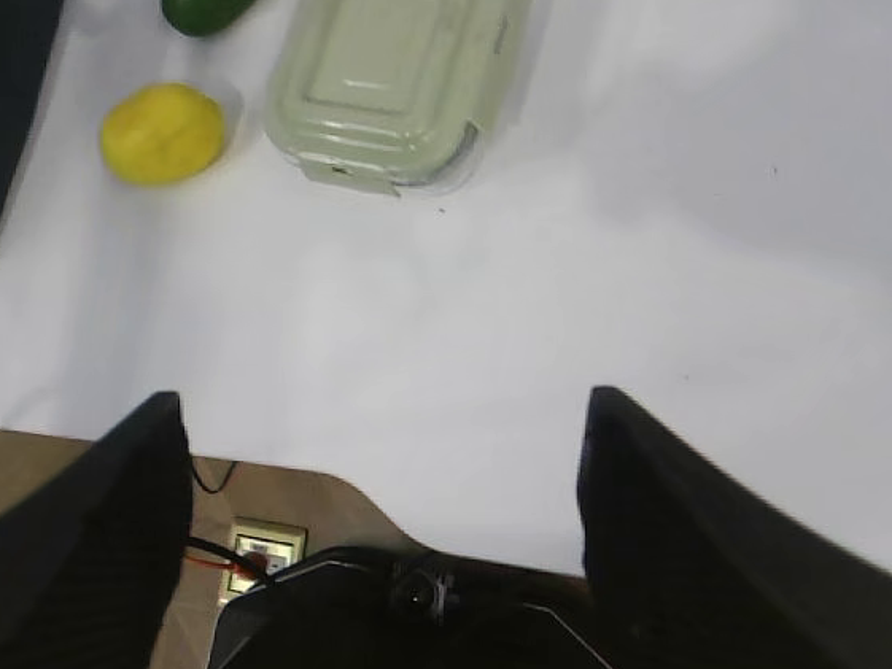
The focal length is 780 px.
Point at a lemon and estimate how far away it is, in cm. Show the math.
Pixel: (162, 134)
Endpoints: (100, 134), (223, 134)
Size in the image = 223 − 100 = 123 px
True size ≈ 6.1 cm
Depth = focal length × true size ÷ size in the image = 780 × 6.1 ÷ 123 = 38.7 cm
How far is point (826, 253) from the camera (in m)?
0.317
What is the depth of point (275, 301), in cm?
39.4
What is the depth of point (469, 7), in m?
0.335
